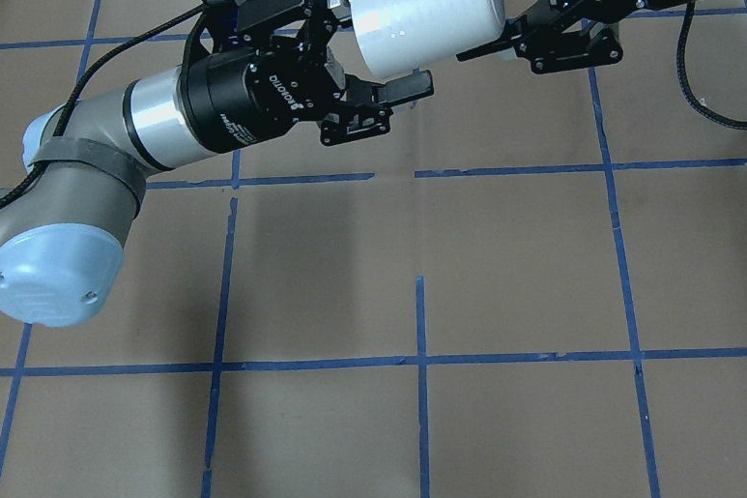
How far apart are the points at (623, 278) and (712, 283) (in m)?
0.103
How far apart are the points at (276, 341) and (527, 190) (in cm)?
36.2
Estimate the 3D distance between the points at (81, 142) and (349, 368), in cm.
41.4
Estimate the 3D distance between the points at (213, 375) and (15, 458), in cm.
23.5
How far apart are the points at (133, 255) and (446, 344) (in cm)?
41.3
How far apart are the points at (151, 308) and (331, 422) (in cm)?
26.5
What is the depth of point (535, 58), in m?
0.448
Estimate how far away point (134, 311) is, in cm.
82.8
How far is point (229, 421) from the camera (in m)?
0.769
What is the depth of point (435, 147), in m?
0.901
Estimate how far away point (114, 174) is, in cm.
49.9
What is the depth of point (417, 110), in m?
0.917
